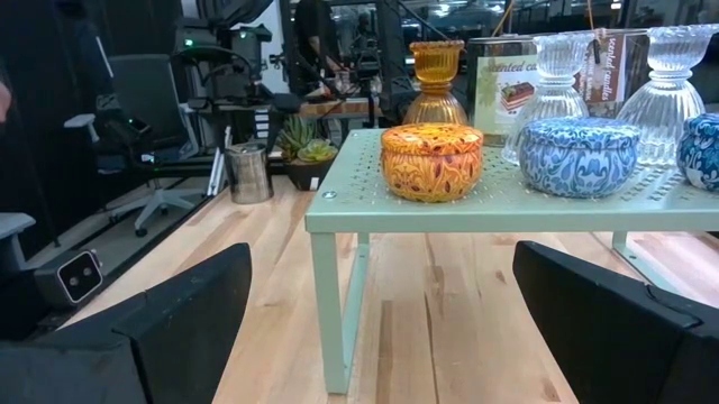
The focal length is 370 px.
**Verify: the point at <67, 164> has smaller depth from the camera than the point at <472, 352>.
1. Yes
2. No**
2. No

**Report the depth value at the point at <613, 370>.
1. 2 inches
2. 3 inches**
2. 3 inches

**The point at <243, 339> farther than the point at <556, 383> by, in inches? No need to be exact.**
2 inches

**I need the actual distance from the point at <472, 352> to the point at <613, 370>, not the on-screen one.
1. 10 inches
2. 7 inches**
1. 10 inches

